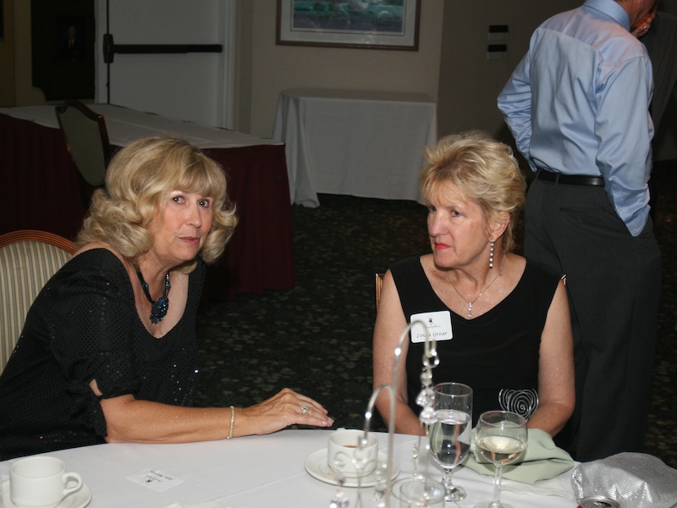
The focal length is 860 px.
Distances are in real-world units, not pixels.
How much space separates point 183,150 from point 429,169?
588 mm

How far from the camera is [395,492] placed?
1.28 meters

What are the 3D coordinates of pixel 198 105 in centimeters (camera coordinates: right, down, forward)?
(-123, -131, 756)

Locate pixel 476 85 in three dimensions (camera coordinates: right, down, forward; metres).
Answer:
(1.25, -1.53, 7.79)

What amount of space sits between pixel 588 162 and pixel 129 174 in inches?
63.4

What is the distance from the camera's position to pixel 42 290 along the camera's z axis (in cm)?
187

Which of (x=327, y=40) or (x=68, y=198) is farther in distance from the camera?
(x=327, y=40)

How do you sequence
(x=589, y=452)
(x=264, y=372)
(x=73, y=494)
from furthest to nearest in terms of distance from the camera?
1. (x=264, y=372)
2. (x=589, y=452)
3. (x=73, y=494)

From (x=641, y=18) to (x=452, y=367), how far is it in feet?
5.19

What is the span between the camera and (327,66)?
7560mm

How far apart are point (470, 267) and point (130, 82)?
5.43 metres

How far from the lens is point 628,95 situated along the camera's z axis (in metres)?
2.70

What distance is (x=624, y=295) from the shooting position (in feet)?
9.24

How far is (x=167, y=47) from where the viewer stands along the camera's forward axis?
23.2ft

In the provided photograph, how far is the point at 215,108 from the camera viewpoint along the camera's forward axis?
7700 mm

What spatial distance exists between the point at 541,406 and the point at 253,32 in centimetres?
605

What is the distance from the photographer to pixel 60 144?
482 cm

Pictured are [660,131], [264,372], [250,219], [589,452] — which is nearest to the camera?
[589,452]

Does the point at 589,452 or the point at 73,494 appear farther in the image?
the point at 589,452

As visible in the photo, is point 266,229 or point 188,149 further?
point 266,229

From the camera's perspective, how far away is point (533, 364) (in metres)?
2.12

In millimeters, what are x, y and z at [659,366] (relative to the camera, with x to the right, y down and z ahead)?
(1498, 523, 3988)

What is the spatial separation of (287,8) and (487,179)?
578 centimetres
